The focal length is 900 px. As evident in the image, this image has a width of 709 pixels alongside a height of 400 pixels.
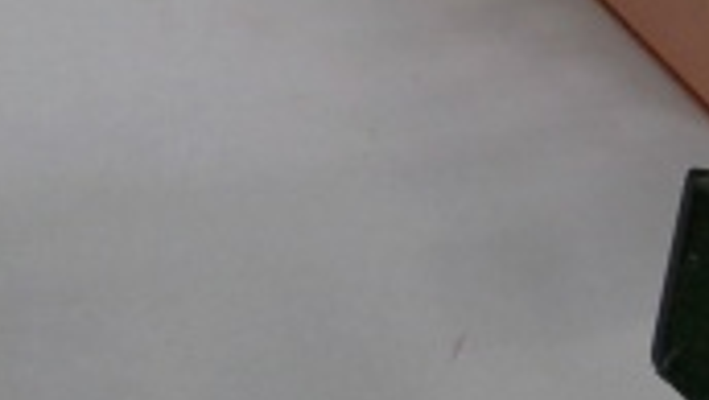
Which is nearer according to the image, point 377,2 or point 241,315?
point 241,315

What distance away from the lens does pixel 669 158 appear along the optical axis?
0.607ft

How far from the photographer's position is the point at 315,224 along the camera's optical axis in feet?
0.523

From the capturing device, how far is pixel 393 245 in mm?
160

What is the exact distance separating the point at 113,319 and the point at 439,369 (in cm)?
5.2

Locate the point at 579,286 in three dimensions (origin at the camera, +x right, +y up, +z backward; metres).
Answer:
(0.037, -0.015, -0.162)

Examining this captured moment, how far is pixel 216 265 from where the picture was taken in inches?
5.91

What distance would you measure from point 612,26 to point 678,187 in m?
0.044

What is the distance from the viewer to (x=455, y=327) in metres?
0.152

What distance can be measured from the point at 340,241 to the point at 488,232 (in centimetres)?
2.7

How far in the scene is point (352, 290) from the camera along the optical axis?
152mm

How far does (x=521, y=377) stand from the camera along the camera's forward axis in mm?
148

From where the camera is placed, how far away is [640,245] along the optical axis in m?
0.170

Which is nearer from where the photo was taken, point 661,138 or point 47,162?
point 47,162

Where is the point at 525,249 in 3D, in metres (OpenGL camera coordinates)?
(0.029, -0.009, -0.165)

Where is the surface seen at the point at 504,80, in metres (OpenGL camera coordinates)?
(0.029, 0.024, -0.191)

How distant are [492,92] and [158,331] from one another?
0.284 ft

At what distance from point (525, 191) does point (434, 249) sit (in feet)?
0.076

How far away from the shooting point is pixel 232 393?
0.136 metres

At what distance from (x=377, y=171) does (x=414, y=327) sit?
1.30 inches

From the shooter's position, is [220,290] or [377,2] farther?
[377,2]
